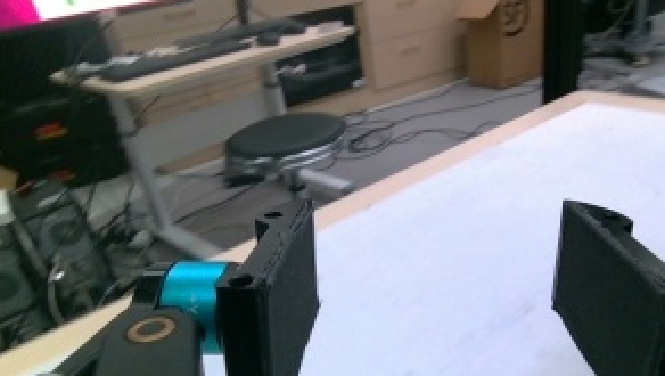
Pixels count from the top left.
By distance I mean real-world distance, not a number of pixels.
What's the length of the vector from the spot at (219,64) to the spot at (196,119)? A rough figure will do.
about 0.5m

What's the length of the vector from the spot at (442,1) to the spot at (224,233)? A rough figure will do.
about 2.1m

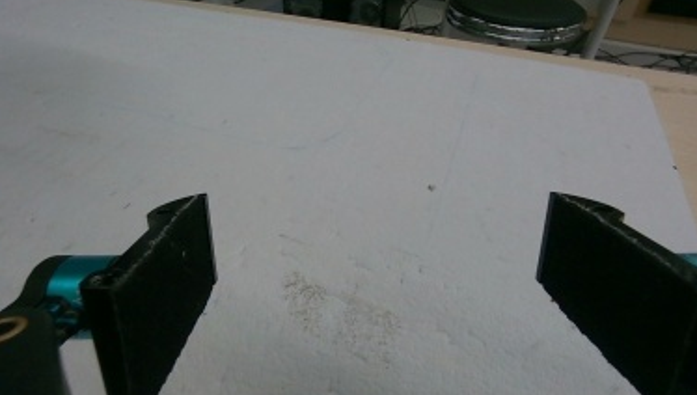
What's the length of the vector from the spot at (263,157) to the spot at (215,32)? A rough figure will do.
about 0.2m

What's the length of the vector from the spot at (43,77) to the spot at (189,235)? A rough figure will do.
about 0.3m

